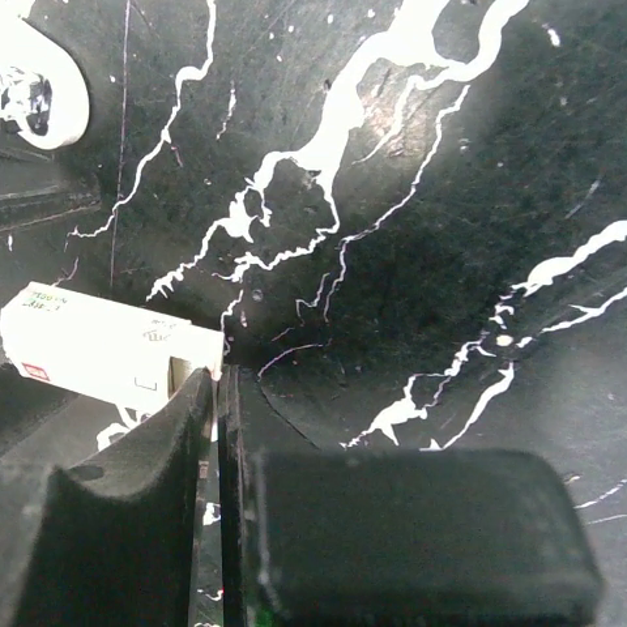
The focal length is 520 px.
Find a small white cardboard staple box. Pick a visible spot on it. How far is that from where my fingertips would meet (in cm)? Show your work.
Where the fingertips would meet: pixel (218, 376), depth ≈ 14.9 cm
Small white cardboard staple box: pixel (124, 355), depth ≈ 14.6 cm
Forward = object depth - fingertip depth = 14.6 - 14.9 = -0.3 cm
Right of the fingertips ≈ -2.7 cm
Down from the fingertips ≈ -0.6 cm
Straight-line distance = sqrt(forward^2 + right^2 + down^2) = sqrt((-0.3)^2 + (-2.7)^2 + (-0.6)^2) = 2.8 cm
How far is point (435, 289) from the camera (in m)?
0.113
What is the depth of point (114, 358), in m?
0.147
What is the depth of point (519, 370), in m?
0.111
